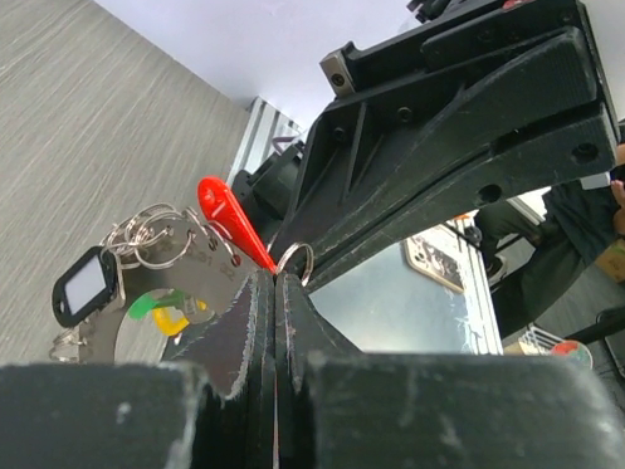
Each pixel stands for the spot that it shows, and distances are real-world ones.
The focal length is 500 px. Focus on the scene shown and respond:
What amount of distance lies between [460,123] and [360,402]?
144 mm

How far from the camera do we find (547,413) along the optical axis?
33 mm

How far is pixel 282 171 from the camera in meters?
0.528

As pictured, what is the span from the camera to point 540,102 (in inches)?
6.17

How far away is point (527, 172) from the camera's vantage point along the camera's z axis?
170 millimetres

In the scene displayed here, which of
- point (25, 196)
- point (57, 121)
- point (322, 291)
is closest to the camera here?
point (25, 196)

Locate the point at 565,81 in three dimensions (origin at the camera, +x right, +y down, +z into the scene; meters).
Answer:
(0.077, -0.047, 0.152)

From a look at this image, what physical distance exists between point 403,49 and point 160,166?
1.518 feet

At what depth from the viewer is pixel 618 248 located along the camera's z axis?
481.8 cm

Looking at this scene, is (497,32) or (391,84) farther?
(391,84)

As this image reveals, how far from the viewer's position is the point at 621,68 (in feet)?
0.539

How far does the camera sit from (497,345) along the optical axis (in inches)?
35.70

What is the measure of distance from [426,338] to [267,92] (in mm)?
475

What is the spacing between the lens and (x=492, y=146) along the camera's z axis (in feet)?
0.548

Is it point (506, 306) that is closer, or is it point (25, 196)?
point (25, 196)

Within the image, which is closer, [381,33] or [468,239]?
[381,33]

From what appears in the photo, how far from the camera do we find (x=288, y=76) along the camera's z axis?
0.799 metres

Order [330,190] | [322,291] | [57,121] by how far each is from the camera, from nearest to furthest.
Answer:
[330,190]
[57,121]
[322,291]

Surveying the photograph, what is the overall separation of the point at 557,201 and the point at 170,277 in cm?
196.3

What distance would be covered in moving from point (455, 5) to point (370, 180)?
11.3 centimetres

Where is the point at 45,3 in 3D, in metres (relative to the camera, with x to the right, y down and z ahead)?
(-0.353, -0.307, 0.619)

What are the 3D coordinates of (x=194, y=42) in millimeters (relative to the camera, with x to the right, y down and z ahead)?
(-188, -305, 762)

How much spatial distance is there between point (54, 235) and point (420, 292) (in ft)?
1.887
